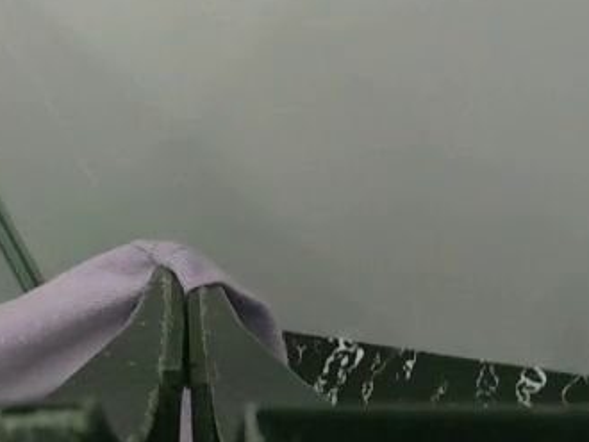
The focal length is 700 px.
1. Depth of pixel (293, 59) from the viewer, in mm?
688mm
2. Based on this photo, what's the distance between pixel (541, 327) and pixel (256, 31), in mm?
433mm
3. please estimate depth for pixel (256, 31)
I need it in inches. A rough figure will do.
27in
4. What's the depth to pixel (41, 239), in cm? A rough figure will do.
106cm
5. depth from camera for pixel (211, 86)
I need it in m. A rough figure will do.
0.74m
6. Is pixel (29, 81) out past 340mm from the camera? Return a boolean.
True
